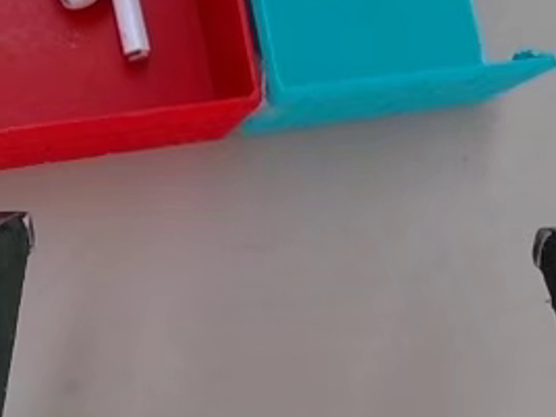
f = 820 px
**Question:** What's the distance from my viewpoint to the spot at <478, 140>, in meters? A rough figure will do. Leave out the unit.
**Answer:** 0.22

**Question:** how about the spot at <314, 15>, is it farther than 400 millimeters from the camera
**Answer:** No

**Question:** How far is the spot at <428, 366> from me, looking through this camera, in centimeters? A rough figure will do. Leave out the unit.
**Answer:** 20

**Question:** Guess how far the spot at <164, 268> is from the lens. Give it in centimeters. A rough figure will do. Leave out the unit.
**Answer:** 19

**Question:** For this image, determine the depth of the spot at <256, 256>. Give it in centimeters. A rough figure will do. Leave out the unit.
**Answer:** 19

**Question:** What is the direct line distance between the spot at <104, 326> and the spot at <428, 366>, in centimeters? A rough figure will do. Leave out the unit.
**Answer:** 8

